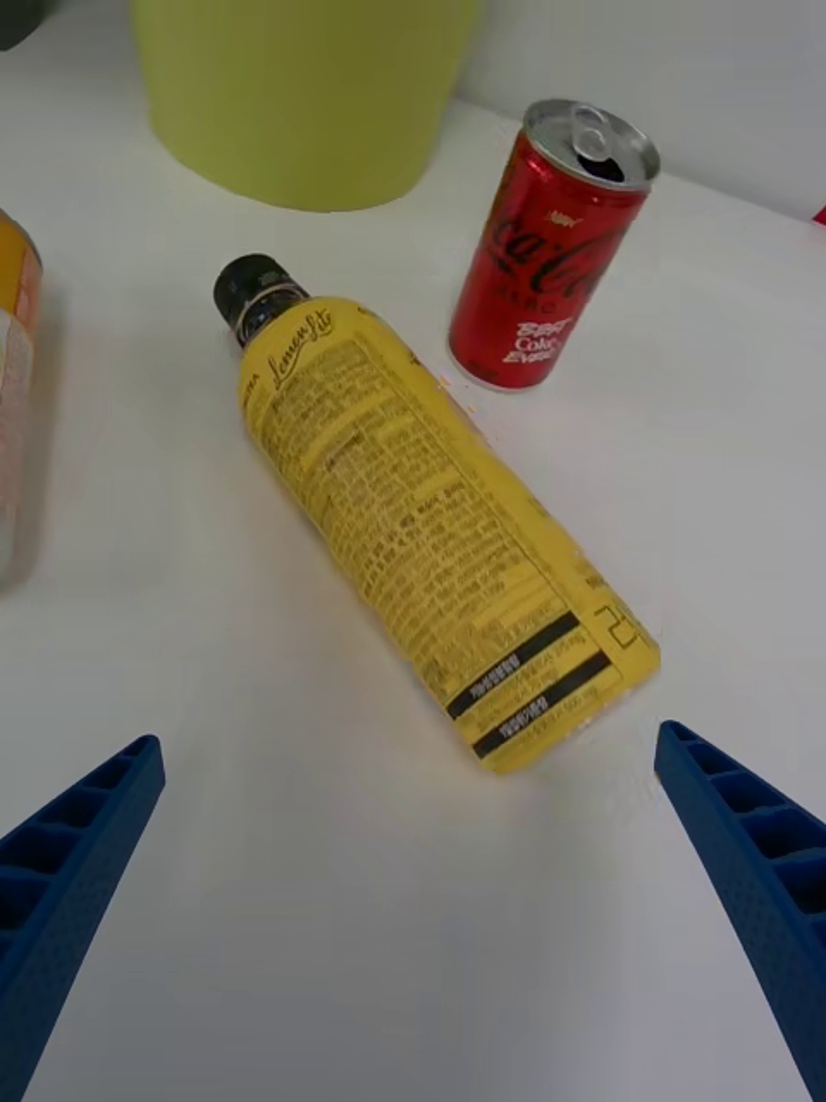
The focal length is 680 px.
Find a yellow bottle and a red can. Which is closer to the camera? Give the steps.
Yellow bottle: at (431, 541), depth ≈ 19.3 cm
Red can: at (548, 248), depth ≈ 24.7 cm
Compare the depths: 19.3 < 24.7
Closer: yellow bottle
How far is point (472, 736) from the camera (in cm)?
19.3
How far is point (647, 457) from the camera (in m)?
0.315
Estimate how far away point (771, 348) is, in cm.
38.5
